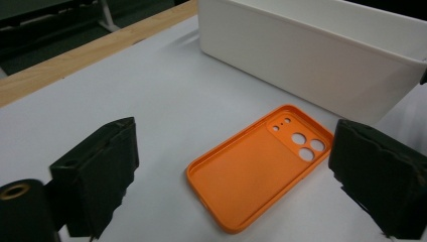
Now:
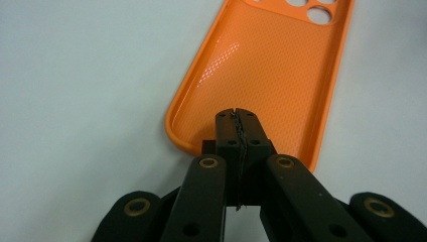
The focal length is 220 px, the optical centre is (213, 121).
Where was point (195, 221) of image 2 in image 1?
on the gripper
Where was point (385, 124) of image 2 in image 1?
out of view
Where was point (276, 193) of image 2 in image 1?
on the gripper
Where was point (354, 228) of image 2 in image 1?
on the gripper
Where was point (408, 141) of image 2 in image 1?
out of view
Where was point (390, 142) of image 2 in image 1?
out of view
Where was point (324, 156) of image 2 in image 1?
out of view
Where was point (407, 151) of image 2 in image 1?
out of view
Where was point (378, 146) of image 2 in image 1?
out of view
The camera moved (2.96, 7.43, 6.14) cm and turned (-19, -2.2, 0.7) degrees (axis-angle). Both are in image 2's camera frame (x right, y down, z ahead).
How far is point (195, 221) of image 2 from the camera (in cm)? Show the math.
Match in image 1: it moves with the camera, so can't triangulate
Depth ≈ 4.4 cm
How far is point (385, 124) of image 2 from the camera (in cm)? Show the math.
Match in image 1: out of view, so can't triangulate
Depth ≈ 11.8 cm
